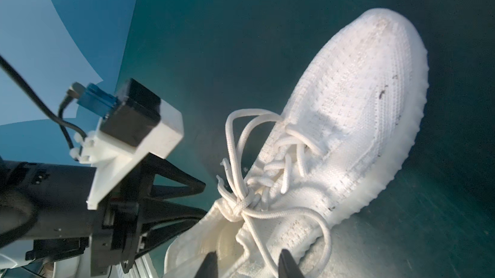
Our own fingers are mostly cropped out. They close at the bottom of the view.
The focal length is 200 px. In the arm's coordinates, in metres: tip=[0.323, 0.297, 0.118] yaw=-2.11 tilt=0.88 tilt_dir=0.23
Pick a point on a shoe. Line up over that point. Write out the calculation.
Shoe: at (337, 146)
Going straight down, the gripper lands at: (306, 227)
Error right in the image ≈ 0.027 m
Error up in the image ≈ 0.055 m
Image right, in the arm's axes = (cos(yaw), sin(yaw)) = (cos(-2.11), sin(-2.11)) = (-0.513, -0.858)
Image up, in the arm's axes = (-sin(yaw), cos(yaw)) = (0.858, -0.513)
Move = error right × image right + error up × image up = 0.027 × (-0.513, -0.858) + 0.055 × (0.858, -0.513) = (0.033, -0.051) m
Target = tip + move = (0.323, 0.297) + (0.033, -0.051) = (0.356, 0.246) m
Length of the move = √(0.033² + (-0.051)²) = 0.061 m
Lined up before moving (within 0.02 m)? 0.061 ≥ 0.02, so no
